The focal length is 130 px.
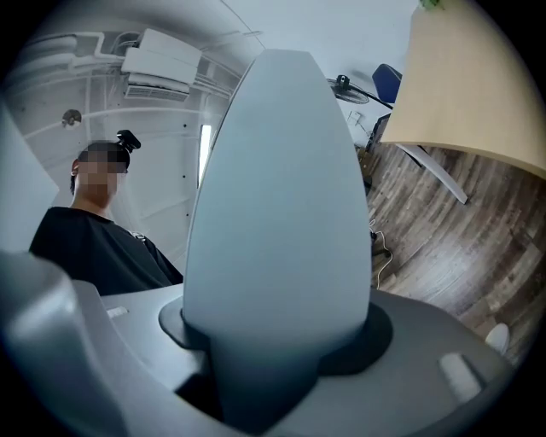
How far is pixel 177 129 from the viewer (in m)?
1.81

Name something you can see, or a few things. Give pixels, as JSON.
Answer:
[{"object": "table", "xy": [473, 86]}]

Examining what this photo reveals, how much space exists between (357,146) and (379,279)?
2763 millimetres

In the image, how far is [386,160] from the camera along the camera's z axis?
5.073ft

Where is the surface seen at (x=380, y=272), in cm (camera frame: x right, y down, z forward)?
(108.1, 56.7, 100.0)

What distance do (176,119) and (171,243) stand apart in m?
2.86

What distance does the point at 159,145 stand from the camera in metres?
1.72

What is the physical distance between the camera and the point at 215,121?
90.26 inches

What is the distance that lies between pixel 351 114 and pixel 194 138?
3.37m

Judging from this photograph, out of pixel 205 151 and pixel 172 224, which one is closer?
pixel 205 151

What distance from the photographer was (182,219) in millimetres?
2937

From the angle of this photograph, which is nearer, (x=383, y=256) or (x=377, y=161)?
(x=383, y=256)

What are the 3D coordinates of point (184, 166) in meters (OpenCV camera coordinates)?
(-1.881, -1.081, 2.398)

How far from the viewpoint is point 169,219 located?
2.59 meters

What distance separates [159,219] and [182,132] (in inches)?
74.54

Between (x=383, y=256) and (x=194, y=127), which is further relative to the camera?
(x=194, y=127)

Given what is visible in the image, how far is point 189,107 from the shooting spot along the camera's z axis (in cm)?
164.3

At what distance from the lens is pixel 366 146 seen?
2.34m
